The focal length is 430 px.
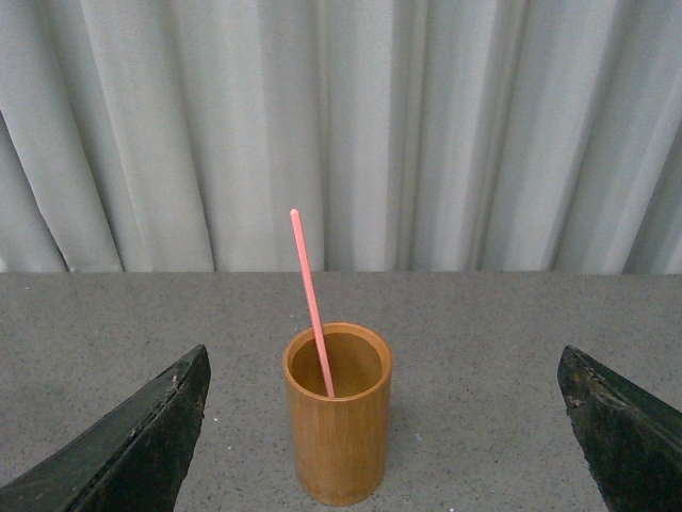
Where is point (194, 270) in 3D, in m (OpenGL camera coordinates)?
(-0.227, -0.014, -0.654)

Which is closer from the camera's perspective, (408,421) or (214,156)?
(408,421)

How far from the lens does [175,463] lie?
3.28 inches

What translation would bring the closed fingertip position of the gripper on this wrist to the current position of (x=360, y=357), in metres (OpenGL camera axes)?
(0.008, -0.057, -0.249)

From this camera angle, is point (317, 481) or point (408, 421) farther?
point (408, 421)

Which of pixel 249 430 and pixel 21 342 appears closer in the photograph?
pixel 249 430

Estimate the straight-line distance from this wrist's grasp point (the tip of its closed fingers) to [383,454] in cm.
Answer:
27.5

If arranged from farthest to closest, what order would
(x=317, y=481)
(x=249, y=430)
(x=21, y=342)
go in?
(x=21, y=342), (x=249, y=430), (x=317, y=481)

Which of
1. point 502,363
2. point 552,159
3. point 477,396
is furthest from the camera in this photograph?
point 552,159

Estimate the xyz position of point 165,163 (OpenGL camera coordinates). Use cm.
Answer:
(-23.2, 12.9, -55.7)

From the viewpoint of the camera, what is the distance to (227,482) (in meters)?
0.362

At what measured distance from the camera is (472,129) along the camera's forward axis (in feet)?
1.823

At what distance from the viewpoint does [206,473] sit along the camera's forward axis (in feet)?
1.213

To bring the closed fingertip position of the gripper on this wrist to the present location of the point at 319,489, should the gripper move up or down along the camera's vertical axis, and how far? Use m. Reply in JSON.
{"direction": "down", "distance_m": 0.159}

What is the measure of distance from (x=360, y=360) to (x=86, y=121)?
0.493 metres

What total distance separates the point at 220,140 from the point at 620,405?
22.53 inches

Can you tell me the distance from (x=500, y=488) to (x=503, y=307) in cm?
26.7

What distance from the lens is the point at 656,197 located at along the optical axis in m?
0.618

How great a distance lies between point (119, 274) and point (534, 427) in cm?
59.4

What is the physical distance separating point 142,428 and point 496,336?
50.7cm

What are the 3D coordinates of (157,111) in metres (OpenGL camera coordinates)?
(-0.229, 0.186, -0.523)

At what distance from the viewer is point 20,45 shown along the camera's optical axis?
483mm

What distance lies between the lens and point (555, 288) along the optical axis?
2.012 feet

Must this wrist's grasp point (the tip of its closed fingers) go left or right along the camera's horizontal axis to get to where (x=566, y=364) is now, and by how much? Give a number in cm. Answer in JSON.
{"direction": "right", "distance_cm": 4.4}

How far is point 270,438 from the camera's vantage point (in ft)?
1.306

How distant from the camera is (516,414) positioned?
422mm

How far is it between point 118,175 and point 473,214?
508 mm
